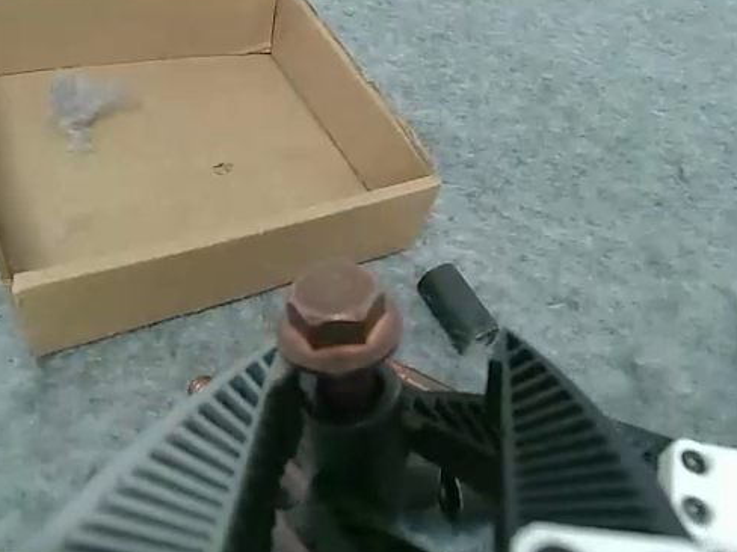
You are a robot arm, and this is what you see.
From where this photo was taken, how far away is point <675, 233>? 299 mm
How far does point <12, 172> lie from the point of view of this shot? 258 mm
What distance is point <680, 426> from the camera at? 241 mm
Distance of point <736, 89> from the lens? 386 mm
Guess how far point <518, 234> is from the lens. 283 mm
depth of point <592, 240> 286 mm
